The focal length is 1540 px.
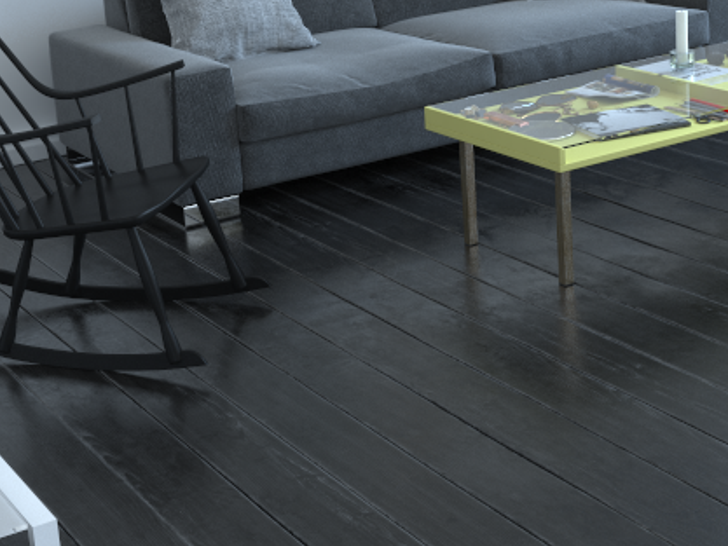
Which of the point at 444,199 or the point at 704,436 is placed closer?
the point at 704,436

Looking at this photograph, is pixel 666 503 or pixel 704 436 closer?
pixel 666 503

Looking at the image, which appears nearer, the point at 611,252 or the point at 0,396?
the point at 0,396

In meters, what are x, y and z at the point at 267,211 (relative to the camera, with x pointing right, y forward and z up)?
(-0.30, 4.80, 0.19)

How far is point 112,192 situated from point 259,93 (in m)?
1.02

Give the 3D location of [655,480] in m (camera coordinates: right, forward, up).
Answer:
(0.56, 3.02, -0.39)

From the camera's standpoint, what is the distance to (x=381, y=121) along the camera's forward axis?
16.2ft

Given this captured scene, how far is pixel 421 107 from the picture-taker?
5014mm

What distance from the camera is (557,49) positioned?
520 cm

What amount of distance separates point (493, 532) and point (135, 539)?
2.18ft

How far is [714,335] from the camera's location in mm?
3651

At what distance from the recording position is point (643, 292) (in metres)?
3.94

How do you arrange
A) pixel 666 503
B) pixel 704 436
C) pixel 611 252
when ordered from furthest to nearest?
pixel 611 252
pixel 704 436
pixel 666 503

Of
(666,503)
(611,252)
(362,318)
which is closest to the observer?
(666,503)

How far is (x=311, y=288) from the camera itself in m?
4.12

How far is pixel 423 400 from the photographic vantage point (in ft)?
11.2

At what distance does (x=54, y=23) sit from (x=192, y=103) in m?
1.16

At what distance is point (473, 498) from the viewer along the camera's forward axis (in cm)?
300

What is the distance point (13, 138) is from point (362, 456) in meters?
1.10

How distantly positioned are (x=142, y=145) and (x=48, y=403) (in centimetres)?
142

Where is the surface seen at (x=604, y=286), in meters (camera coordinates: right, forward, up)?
(0.62, 4.00, -0.03)

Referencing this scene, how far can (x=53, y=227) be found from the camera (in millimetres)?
3595

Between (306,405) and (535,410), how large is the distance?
502 millimetres
